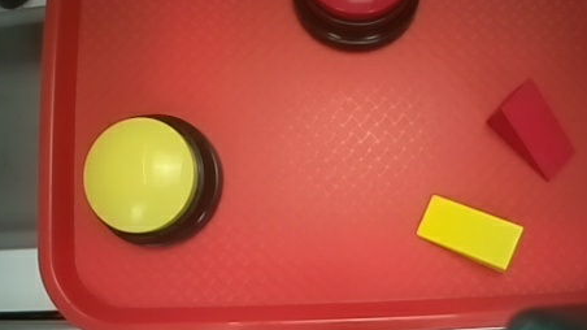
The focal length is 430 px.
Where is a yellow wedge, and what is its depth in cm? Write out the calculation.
Location: (469, 231)
Opposite edges: (424, 214), (514, 250)
Span in pixels = √((514 - 424)² + (250 - 214)²) = 97 px
Physical span ≈ 6.1 cm
Depth = focal length · physical span / span in pixels = 430 · 6.1 / 97 = 27.0 cm
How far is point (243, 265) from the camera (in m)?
0.290
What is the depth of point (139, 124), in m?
0.257
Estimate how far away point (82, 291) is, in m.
0.287
